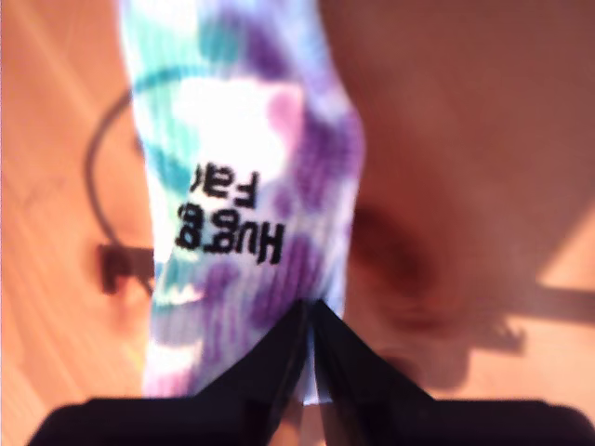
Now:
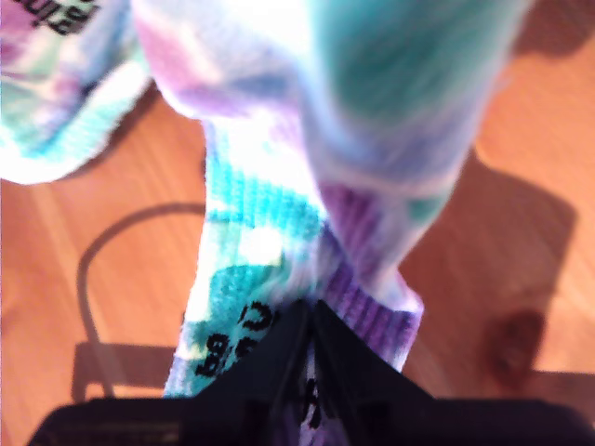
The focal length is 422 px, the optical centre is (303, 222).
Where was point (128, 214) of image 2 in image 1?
out of view
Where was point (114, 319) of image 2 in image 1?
out of view
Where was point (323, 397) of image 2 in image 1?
on the gripper
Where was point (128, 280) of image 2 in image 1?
out of view
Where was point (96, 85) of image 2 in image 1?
out of view
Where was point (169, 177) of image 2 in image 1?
out of view
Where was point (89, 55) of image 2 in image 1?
out of view
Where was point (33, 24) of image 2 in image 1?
out of view
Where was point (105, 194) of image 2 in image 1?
out of view
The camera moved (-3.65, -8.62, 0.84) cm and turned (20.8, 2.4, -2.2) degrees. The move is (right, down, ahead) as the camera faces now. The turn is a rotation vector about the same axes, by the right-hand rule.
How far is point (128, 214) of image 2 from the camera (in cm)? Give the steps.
Same point in image 1: out of view, so can't triangulate
Estimated depth ≈ 15.4 cm
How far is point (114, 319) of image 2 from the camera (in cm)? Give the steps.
Same point in image 1: out of view, so can't triangulate
Estimated depth ≈ 14.9 cm
